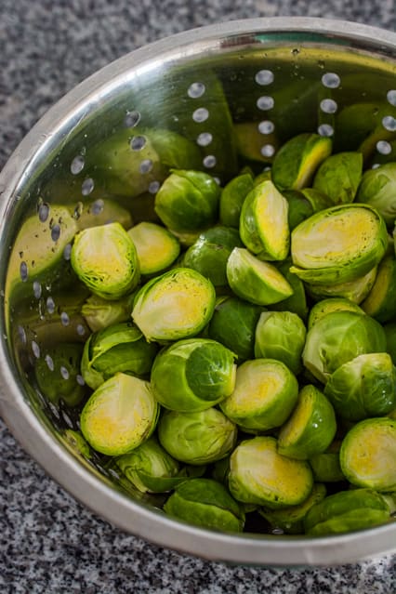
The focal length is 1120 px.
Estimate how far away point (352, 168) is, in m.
0.45
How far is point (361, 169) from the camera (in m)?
0.45
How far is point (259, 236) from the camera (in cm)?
43.2
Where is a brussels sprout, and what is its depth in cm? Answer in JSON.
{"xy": [338, 244], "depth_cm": 43.1}
